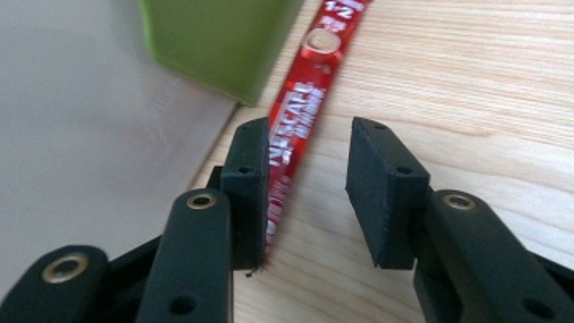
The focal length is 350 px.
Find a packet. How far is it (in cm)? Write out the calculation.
Position in the image: (314, 67)
Edge pixels: (275, 103), (315, 119)
Apparent span = √((315 - 275)² + (119 - 103)²) = 43 px
Actual span ≈ 1.8 cm
Distance from the camera = focal length · actual span / apparent span = 350 · 1.8 / 43 = 14.7 cm
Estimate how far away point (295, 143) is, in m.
0.134
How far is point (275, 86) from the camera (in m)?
0.163
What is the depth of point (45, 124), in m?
0.079
